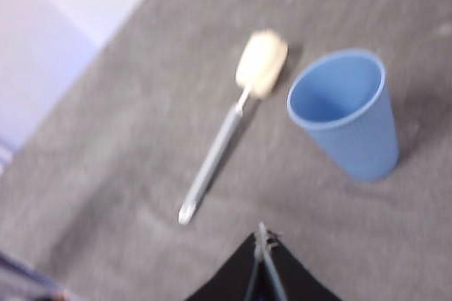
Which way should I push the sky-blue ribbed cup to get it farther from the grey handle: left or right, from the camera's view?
right

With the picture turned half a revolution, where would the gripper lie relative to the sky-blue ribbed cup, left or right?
right

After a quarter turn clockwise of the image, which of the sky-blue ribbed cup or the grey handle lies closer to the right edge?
the sky-blue ribbed cup

